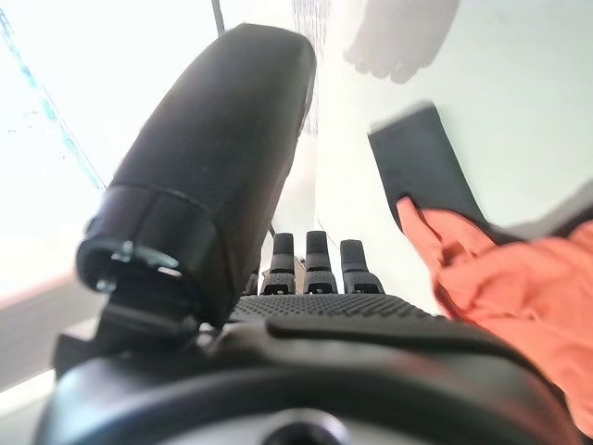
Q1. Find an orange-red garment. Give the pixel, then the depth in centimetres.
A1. (519,297), 26.6 cm

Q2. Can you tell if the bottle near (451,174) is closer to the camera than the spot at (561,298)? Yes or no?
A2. I can't spot any bottle.

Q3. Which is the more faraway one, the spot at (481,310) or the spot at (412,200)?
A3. That would be the spot at (412,200).

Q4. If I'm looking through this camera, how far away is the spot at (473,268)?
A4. Depth: 30.7 cm.

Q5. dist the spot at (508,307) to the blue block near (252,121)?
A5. I don't see a blue block.

